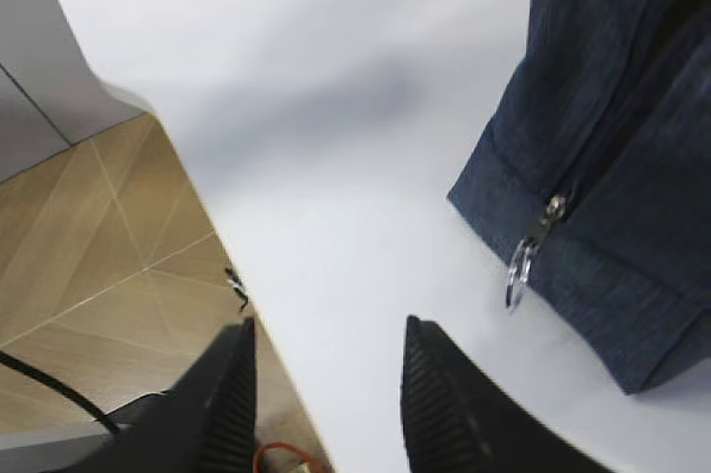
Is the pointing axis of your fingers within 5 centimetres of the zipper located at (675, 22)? No
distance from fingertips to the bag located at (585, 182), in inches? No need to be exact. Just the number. 4
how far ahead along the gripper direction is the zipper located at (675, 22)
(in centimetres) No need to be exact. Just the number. 5
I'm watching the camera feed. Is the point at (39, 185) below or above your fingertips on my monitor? Above
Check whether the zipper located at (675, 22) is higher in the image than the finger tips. Yes
